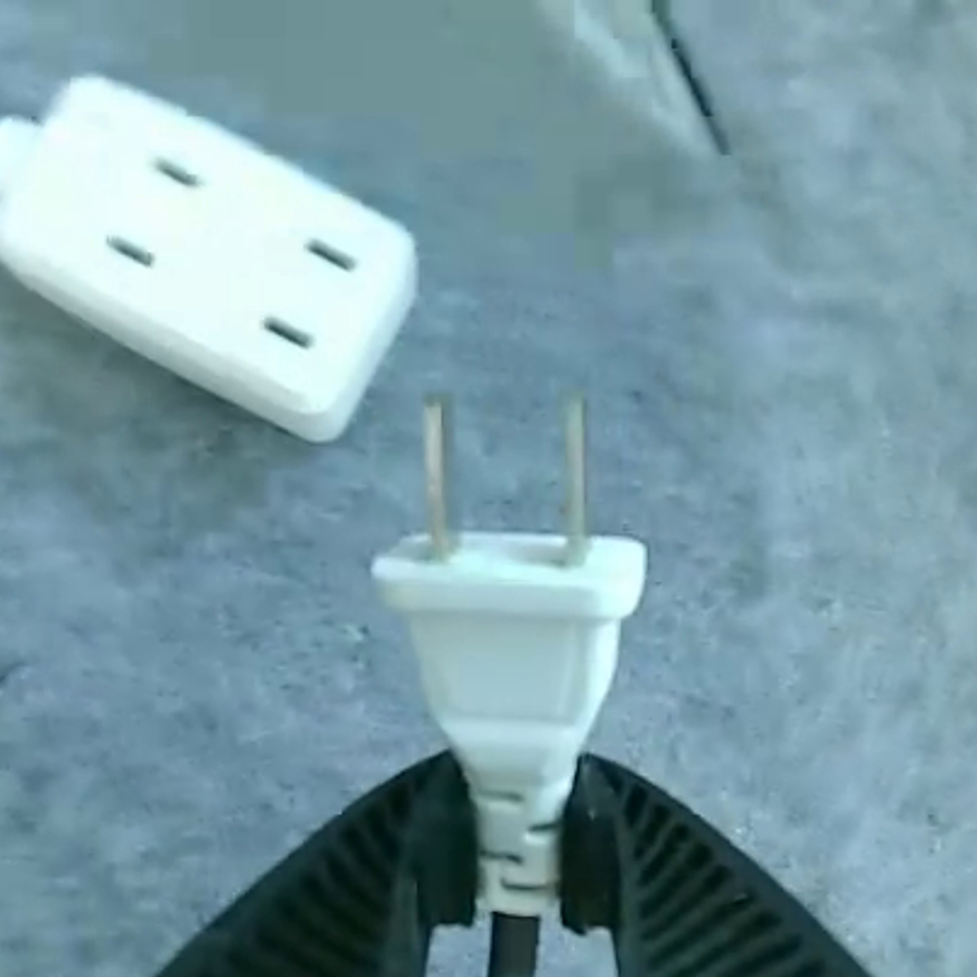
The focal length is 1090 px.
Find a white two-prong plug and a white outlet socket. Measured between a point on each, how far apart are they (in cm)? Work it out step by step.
White two-prong plug: pixel (507, 619), depth ~ 11.0 cm
White outlet socket: pixel (200, 243), depth ~ 14.0 cm
Offset in the image plane ~ 6.3 cm
Depth offset = 14.0 - 11.0 = 3.0 cm
Straight-line distance = sqrt(offset in the image plane**2 + depth offset**2) = sqrt(6.3**2 + 3.0**2) = 7.0 cm
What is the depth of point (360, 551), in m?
0.16
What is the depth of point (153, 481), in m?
0.15
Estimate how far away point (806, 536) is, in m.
0.17
